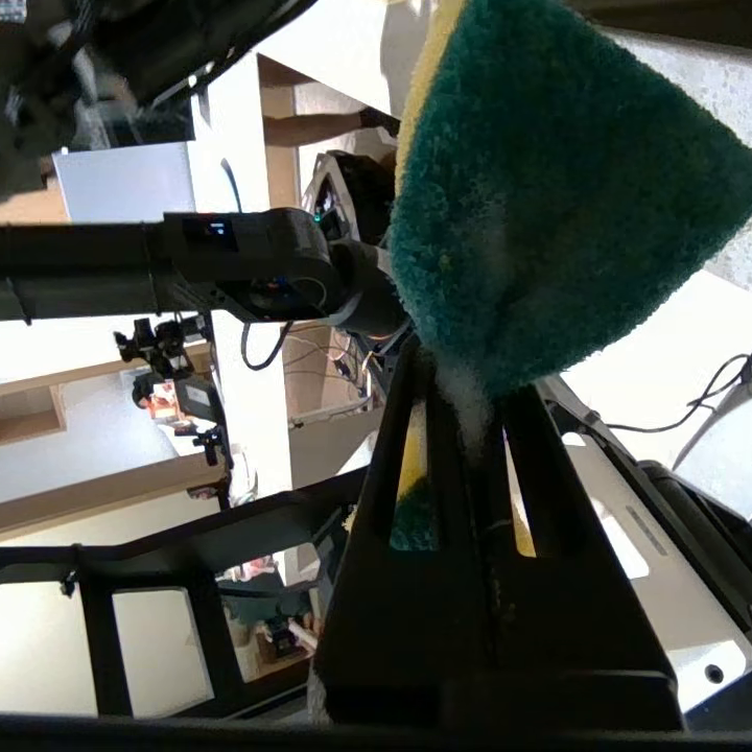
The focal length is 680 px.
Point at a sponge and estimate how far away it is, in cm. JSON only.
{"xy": [580, 186], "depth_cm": 9.4}
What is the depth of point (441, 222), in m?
0.10
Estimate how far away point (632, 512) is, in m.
0.47
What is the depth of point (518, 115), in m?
0.09
